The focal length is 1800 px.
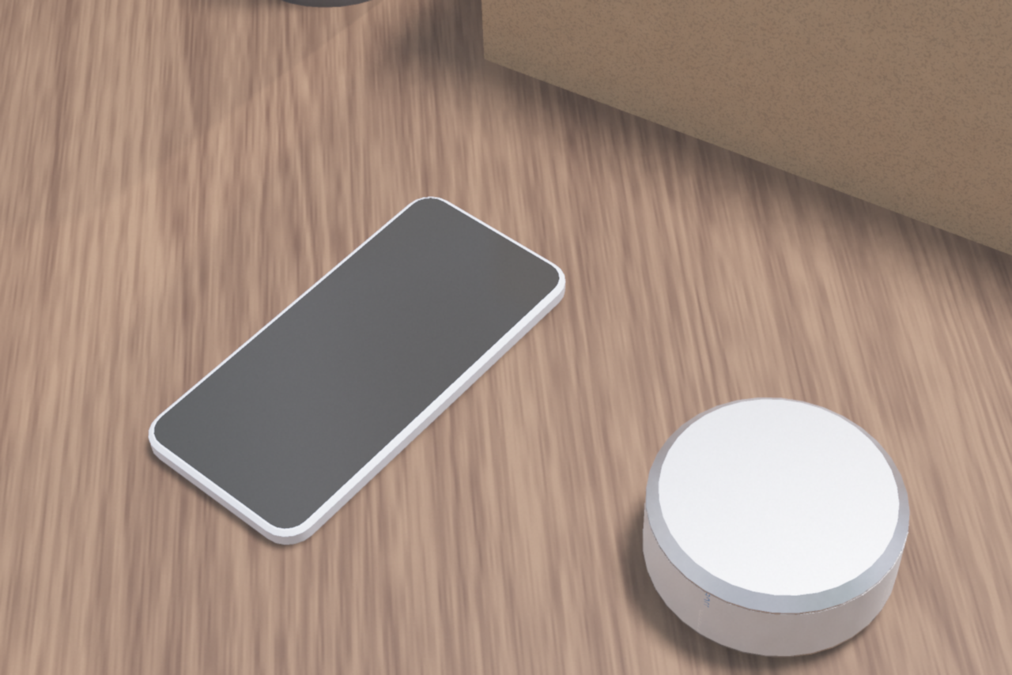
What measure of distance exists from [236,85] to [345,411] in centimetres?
19.2

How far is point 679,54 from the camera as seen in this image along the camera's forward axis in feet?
2.331

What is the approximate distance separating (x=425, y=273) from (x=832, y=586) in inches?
8.19

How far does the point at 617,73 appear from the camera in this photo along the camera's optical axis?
2.416 feet

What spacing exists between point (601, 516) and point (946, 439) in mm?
127

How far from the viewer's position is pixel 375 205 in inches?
28.26

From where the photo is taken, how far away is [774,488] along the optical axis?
0.582 m

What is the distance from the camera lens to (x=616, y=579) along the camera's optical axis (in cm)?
60.2

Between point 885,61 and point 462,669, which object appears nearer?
point 462,669

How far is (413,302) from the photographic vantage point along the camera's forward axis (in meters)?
0.673

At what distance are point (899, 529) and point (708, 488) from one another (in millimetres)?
62

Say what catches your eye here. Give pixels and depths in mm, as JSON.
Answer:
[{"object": "can", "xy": [774, 526], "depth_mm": 573}]

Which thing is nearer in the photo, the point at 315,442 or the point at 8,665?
the point at 8,665

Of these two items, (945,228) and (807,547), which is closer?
(807,547)

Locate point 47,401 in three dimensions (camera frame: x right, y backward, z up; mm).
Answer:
(-167, -657, -23)

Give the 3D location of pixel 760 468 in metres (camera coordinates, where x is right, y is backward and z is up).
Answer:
(0.083, -0.587, -0.043)

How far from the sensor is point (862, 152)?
69.6 cm

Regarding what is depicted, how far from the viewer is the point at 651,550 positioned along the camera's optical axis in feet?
1.924
